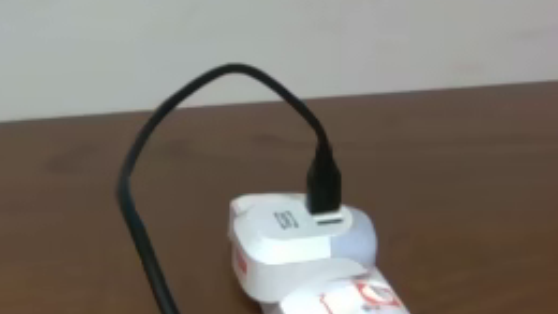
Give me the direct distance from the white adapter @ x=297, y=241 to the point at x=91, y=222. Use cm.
about 16.4 centimeters
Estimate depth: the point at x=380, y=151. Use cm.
about 56.0 centimeters
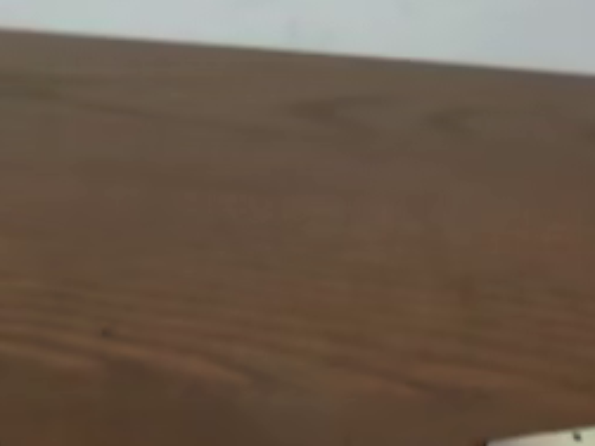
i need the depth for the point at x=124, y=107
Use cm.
about 52.4 centimeters
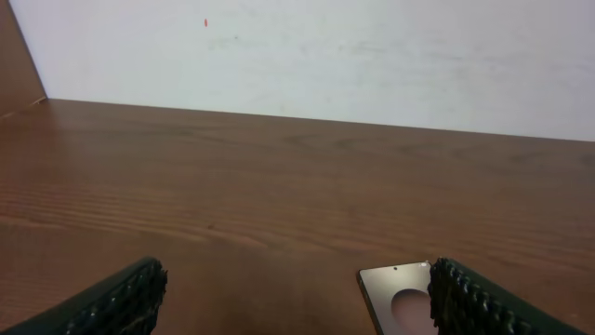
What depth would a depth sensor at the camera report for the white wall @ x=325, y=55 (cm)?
about 55.4 centimeters
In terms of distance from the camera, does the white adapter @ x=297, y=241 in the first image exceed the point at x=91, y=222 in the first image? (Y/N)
N
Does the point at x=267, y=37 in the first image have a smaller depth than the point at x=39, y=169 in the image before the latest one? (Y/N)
N
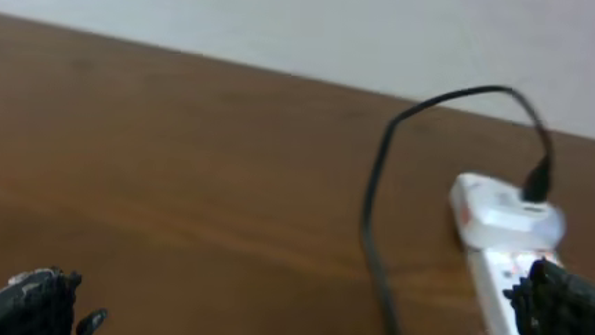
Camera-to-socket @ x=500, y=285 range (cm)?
about 31.7 centimeters
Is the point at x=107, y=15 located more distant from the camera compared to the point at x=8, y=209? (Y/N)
Y
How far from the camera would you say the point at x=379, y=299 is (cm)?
about 31.7 centimeters
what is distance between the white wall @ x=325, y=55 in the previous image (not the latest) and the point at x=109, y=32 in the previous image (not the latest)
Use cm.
about 40.0 centimeters
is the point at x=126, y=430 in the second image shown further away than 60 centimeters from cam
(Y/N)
N
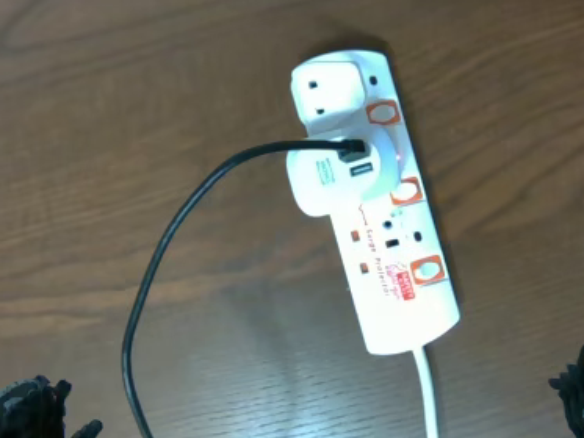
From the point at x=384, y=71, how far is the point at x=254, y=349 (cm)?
about 22.1 centimeters
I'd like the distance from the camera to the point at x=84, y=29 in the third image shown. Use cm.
about 55.5 centimeters
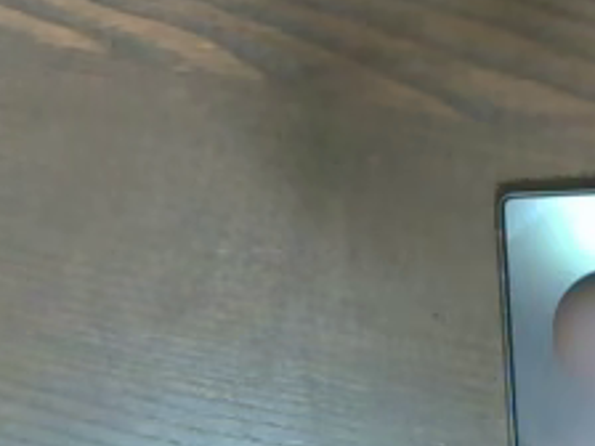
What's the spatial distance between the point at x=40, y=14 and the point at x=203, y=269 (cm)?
about 11.3 centimeters
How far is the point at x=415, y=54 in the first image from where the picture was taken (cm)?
about 67.7 centimeters
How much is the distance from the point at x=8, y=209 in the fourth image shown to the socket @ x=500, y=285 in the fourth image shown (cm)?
about 36.5 centimeters
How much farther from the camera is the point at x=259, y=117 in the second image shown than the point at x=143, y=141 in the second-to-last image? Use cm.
11.9 centimeters
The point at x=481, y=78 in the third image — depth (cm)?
about 56.0 centimeters
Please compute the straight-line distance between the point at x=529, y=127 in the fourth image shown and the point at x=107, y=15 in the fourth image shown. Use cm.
about 59.0 centimeters
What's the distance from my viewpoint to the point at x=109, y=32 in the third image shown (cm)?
about 55.4 centimeters
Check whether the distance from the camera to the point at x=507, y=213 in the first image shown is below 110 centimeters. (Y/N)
Y
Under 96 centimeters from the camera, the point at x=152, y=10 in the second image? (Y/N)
Y
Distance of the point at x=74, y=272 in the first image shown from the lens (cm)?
about 39.4 centimeters
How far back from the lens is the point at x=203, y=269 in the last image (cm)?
about 31.2 centimeters
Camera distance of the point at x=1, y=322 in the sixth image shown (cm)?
about 31.3 centimeters
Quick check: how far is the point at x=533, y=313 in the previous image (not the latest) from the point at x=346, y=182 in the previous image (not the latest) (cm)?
about 16.1 centimeters
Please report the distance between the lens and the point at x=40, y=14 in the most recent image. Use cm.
about 32.7 centimeters
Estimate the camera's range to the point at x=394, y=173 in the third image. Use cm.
about 46.0 centimeters
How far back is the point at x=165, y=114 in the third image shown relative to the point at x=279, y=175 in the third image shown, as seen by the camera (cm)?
about 16.1 centimeters
